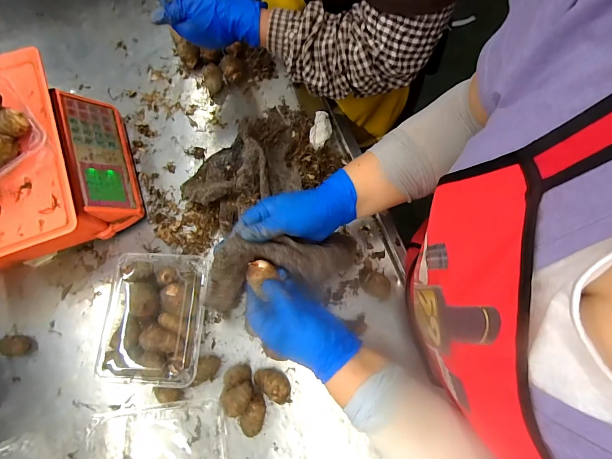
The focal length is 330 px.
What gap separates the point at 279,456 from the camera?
18.18 inches

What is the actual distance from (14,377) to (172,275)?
0.284 meters

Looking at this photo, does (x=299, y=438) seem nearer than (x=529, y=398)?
No

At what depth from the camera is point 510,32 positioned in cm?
26.4

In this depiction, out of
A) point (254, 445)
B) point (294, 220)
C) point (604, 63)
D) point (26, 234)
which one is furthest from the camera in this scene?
point (254, 445)

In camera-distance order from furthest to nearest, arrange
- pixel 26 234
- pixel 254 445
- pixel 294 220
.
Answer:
1. pixel 254 445
2. pixel 26 234
3. pixel 294 220

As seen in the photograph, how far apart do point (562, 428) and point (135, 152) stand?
0.636 metres

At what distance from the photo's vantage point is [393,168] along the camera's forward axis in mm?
392

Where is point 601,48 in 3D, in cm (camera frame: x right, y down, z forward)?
(15.5, -9.5, 17.4)

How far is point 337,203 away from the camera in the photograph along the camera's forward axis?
389 mm

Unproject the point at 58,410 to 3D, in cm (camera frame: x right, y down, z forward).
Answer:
(-35.4, 25.9, 47.5)

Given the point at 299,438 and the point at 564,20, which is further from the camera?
the point at 299,438

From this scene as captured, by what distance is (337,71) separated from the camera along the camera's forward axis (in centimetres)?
43.0

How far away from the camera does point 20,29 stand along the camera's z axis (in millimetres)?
672

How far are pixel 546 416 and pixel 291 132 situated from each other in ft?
1.693

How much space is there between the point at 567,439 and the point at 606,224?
4.42 inches

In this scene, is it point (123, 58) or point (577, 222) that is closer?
point (577, 222)

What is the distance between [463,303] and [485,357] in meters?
0.038

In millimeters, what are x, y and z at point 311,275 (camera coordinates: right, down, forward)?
(6, 55, 399)

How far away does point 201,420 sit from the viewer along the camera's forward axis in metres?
0.472

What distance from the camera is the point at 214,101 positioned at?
2.033ft

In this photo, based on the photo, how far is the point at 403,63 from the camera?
1.334 feet

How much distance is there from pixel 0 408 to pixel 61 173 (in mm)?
360
